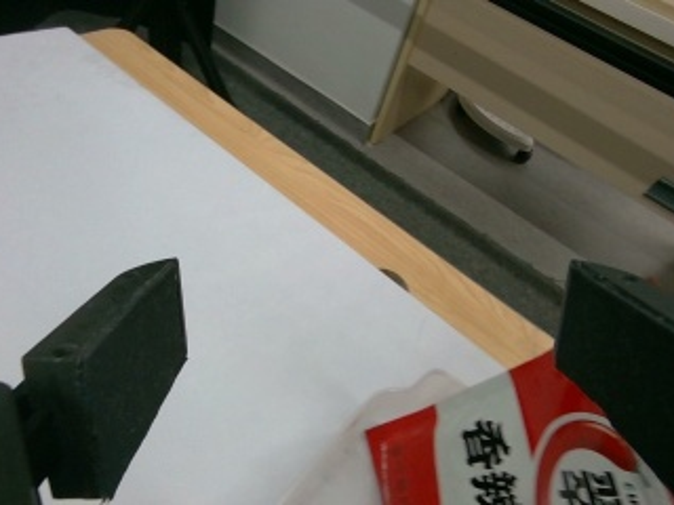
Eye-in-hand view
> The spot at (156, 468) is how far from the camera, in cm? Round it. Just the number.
29
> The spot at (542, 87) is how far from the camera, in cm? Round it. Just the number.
124
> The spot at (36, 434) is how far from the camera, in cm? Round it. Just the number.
6
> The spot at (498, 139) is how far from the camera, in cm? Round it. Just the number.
189
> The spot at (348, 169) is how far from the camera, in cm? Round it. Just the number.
154
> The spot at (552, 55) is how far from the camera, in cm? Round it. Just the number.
119
